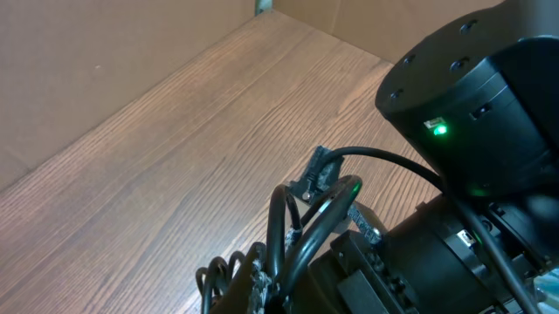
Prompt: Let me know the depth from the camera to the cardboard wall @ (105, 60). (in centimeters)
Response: approximately 52.5 centimeters

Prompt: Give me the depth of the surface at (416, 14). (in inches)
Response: approximately 25.6 inches

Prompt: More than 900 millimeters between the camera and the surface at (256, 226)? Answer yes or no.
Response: no

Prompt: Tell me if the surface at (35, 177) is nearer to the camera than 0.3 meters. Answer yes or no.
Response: no

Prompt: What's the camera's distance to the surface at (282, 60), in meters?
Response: approximately 0.736 meters

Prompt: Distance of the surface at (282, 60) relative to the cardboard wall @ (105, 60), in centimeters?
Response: approximately 40.0 centimeters

